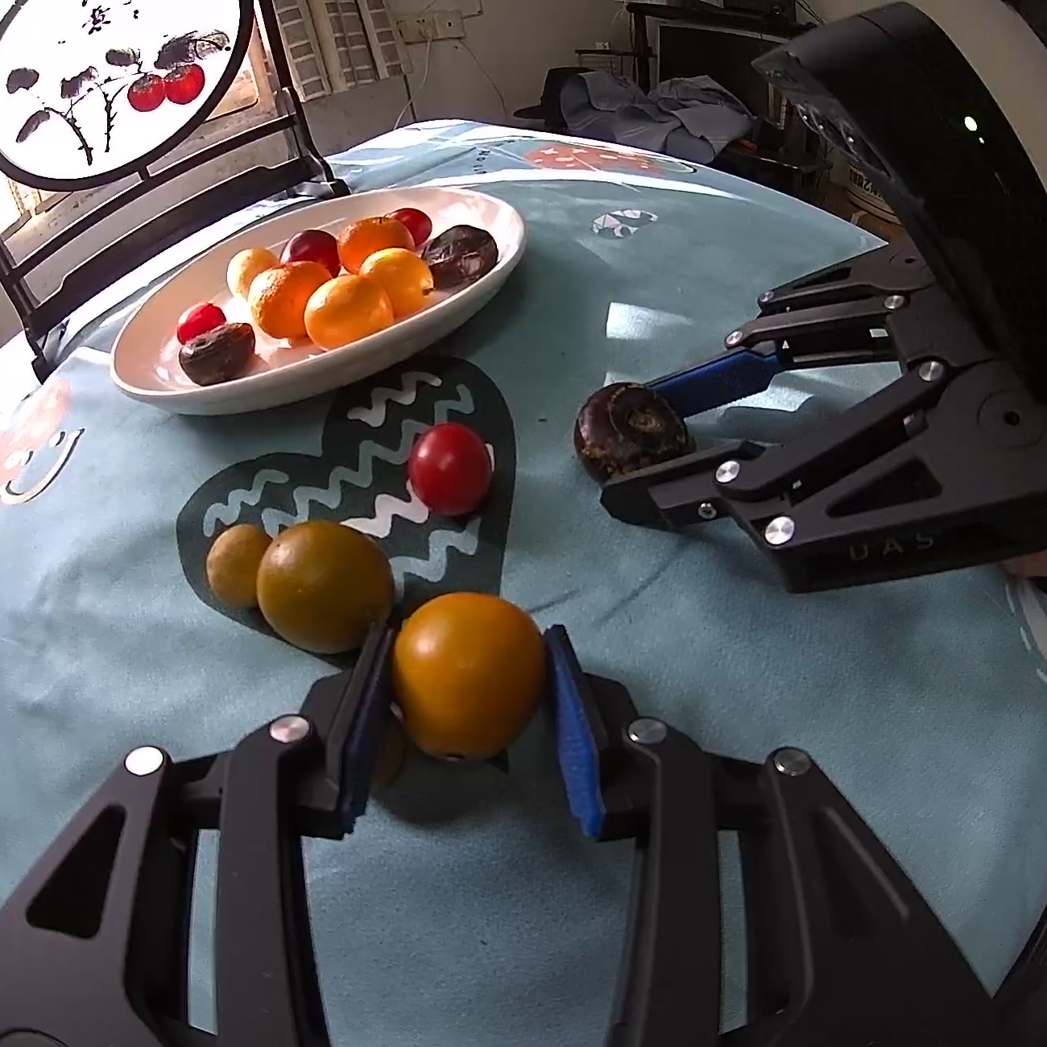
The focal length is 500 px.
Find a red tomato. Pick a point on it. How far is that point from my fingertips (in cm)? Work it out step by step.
Where the fingertips would meet: at (466, 640), depth ≈ 13.1 cm
Red tomato: at (449, 468), depth ≈ 15.3 cm
Forward = object depth - fingertip depth = 15.3 - 13.1 = 2.2 cm
Right of the fingertips ≈ -0.5 cm
Down from the fingertips ≈ -4.8 cm
Total distance = sqrt(forward^2 + right^2 + down^2) = sqrt(2.2^2 + (-0.5)^2 + (-4.8)^2) = 5.3 cm
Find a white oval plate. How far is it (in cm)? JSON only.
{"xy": [338, 375], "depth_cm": 18.5}
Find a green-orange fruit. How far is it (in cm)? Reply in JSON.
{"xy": [324, 585], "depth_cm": 12.5}
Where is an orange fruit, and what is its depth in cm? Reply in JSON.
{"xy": [469, 675], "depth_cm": 10.0}
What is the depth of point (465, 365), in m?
0.213
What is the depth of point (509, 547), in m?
0.158
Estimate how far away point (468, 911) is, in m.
0.093
